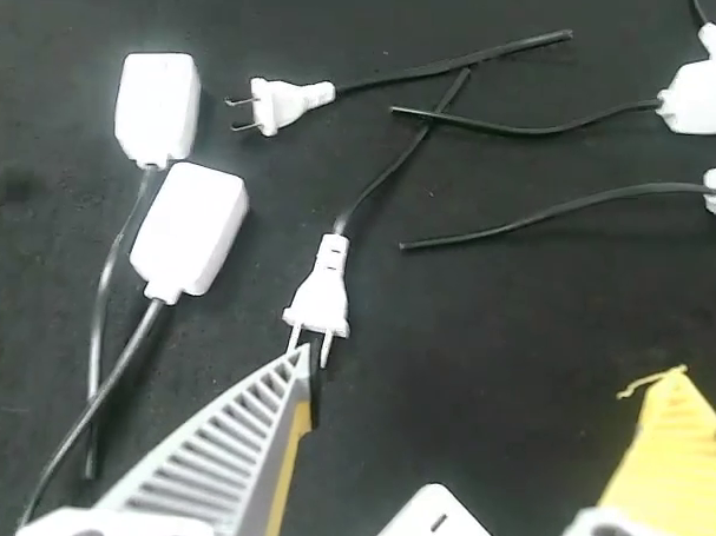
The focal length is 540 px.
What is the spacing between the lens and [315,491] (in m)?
0.191

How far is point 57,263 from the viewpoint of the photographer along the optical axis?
222mm

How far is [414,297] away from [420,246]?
24mm

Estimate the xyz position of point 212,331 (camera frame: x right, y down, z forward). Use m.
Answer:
(-0.058, 0.026, 0.214)

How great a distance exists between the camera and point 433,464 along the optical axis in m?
0.198

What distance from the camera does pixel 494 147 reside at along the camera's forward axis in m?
0.268

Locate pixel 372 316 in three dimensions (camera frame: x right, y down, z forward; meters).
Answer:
(0.006, 0.020, 0.222)

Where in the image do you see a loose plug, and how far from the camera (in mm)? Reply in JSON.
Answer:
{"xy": [320, 302], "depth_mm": 212}

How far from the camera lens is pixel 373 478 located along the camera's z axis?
0.638 ft

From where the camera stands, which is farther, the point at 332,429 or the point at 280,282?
the point at 280,282

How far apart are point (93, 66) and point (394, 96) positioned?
155 millimetres

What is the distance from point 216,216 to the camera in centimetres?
21.7

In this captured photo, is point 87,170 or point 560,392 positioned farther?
point 87,170

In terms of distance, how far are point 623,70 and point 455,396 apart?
0.688 feet

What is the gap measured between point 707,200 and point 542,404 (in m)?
0.127

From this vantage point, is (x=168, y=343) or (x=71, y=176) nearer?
(x=168, y=343)

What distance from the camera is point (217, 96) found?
10.58 inches

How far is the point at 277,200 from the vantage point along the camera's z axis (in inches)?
9.61
